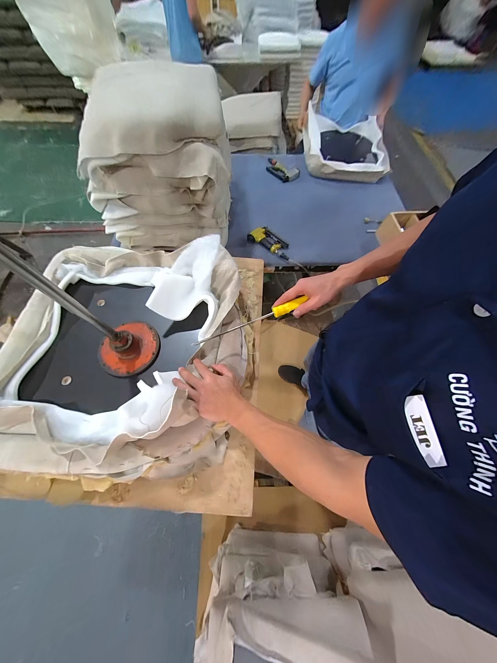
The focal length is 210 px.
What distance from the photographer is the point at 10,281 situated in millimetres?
1941

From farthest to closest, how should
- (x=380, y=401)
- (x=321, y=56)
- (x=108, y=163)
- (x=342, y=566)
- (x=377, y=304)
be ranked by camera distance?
(x=321, y=56) → (x=342, y=566) → (x=108, y=163) → (x=377, y=304) → (x=380, y=401)

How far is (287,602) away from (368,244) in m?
1.49

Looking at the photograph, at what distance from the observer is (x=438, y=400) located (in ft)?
0.58

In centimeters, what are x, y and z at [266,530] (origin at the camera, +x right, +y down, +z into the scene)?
(9.0, 102.2, 108.5)

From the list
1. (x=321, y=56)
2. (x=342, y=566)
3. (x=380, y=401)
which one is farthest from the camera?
(x=321, y=56)

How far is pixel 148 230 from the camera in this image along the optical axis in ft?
3.24

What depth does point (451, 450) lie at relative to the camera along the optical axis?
0.555ft

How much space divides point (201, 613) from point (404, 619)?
864mm

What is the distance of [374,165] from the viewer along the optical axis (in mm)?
1375

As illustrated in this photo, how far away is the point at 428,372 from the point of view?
0.614 ft

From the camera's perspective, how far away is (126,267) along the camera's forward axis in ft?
2.05

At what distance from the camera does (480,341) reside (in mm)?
158

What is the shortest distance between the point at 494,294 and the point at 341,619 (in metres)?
0.96

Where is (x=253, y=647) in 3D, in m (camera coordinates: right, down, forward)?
(0.012, 0.806, 0.540)

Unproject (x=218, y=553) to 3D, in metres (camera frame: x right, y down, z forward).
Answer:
(-0.126, 0.947, 0.903)

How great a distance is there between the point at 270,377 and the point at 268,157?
145.5cm

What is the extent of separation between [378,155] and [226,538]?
2.36 metres

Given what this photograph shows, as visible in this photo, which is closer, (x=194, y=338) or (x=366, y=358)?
(x=366, y=358)

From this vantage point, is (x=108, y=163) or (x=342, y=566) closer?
(x=108, y=163)

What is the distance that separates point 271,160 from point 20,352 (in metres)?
1.65

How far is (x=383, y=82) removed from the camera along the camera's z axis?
1.43m

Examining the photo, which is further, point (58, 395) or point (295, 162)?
point (295, 162)
